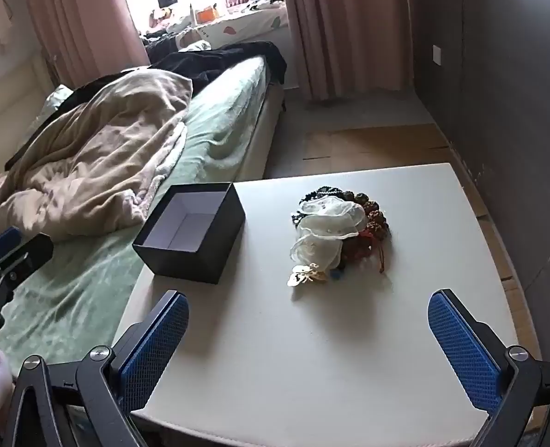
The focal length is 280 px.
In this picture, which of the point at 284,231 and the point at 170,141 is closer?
the point at 284,231

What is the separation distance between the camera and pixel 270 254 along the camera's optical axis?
1.118ft

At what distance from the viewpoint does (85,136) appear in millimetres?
667

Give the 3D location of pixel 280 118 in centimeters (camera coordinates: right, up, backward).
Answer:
(2.5, 62.6, -162.0)

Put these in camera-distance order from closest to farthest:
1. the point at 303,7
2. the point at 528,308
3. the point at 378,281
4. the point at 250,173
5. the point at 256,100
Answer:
1. the point at 378,281
2. the point at 528,308
3. the point at 250,173
4. the point at 256,100
5. the point at 303,7

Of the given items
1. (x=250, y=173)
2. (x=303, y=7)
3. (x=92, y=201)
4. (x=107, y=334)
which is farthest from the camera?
(x=303, y=7)

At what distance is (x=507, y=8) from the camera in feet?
1.28

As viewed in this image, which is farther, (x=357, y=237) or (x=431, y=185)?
(x=431, y=185)

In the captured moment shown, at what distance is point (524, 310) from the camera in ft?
1.72

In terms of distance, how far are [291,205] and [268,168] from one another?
3.002 feet

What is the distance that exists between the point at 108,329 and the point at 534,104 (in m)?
0.96

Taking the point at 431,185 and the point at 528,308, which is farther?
the point at 528,308

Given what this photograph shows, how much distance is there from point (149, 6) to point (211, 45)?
1210 mm

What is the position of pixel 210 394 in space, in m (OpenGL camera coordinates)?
(-0.066, -0.163, -0.232)

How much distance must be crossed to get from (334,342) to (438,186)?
0.815 ft

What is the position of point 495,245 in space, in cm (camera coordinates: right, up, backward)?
(68.3, -7.8, -69.2)

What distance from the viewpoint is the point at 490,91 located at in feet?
2.09

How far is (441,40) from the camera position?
2.951 feet

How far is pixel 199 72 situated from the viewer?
1.04 m

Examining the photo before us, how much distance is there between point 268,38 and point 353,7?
21.49 inches

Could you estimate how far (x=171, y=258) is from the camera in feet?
1.02

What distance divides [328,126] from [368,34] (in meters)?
0.60

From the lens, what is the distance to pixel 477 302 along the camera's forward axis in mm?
219
